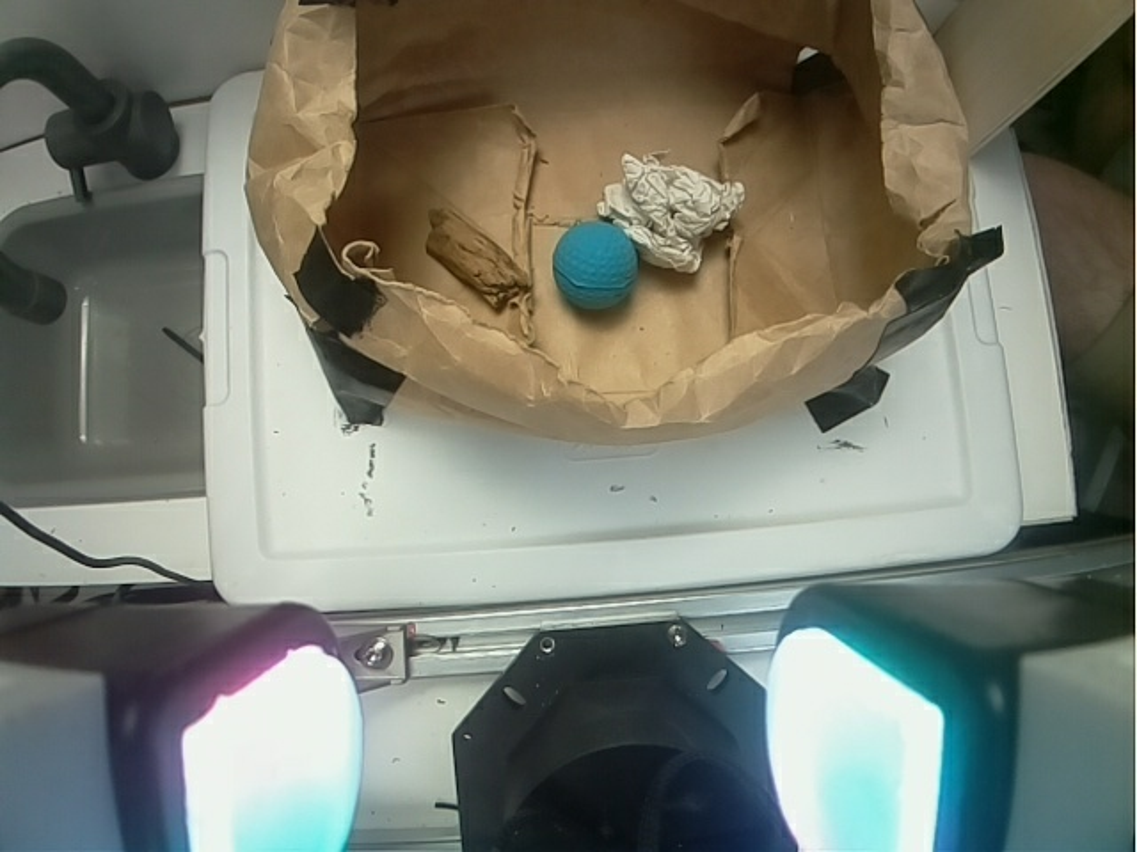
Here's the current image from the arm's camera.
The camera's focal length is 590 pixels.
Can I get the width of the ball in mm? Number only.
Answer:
39
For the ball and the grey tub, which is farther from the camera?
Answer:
grey tub
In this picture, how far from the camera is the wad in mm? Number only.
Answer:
271
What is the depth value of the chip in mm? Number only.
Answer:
279
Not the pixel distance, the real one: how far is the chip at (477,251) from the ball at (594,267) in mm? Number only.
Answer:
58
